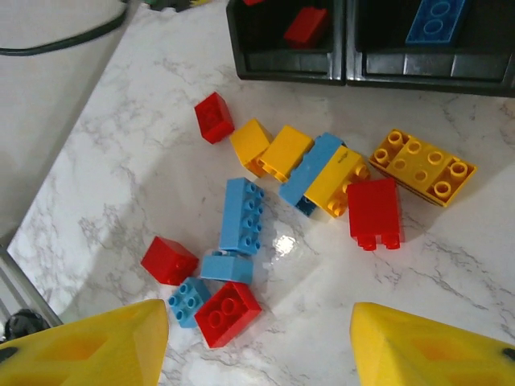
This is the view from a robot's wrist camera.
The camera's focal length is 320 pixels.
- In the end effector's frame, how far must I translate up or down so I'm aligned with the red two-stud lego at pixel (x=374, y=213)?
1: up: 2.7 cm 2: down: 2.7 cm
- 2
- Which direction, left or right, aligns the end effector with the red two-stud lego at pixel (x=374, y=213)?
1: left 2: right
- 2
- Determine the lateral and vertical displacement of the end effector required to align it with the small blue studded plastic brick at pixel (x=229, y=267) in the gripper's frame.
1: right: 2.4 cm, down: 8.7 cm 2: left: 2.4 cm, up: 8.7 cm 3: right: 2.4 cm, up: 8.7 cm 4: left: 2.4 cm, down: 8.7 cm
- 4
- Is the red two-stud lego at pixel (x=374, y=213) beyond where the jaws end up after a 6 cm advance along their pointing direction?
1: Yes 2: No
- 1
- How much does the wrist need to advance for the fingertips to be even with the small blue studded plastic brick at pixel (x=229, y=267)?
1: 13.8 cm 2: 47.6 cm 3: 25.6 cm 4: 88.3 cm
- 1
